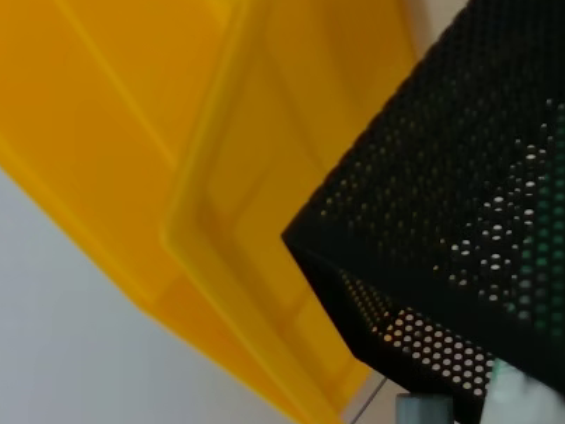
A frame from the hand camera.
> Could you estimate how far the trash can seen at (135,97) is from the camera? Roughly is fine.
37 cm
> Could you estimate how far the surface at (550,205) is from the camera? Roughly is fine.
18 cm
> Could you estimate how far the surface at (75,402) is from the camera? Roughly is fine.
48 cm
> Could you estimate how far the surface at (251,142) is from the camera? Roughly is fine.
25 cm
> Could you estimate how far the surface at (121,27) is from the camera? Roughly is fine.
35 cm
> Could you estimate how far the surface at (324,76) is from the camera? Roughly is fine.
27 cm
